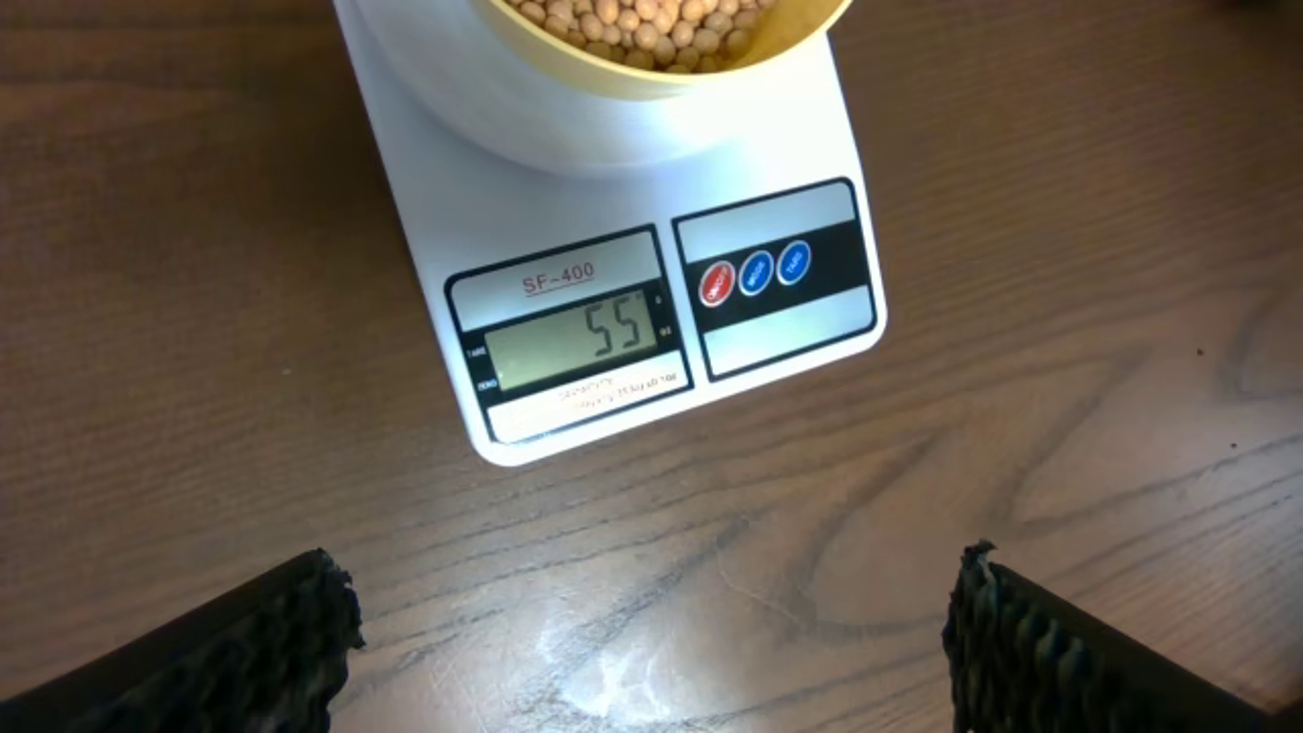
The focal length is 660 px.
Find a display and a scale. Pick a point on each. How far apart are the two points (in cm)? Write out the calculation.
Display: at (599, 332), depth: about 21.0 cm
Scale: at (640, 288), depth: about 21.2 cm
Gap across the image: about 1.9 cm
Depth gap = 21.2 - 21.0 = 0.2 cm
Distance = sqrt(gap across the image^2 + depth gap^2) = sqrt(1.9^2 + 0.2^2) = 1.9 cm
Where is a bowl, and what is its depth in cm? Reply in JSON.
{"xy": [585, 74], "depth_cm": 14.9}
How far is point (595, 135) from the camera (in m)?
0.184
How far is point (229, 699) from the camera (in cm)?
7.5
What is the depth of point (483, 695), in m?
0.220
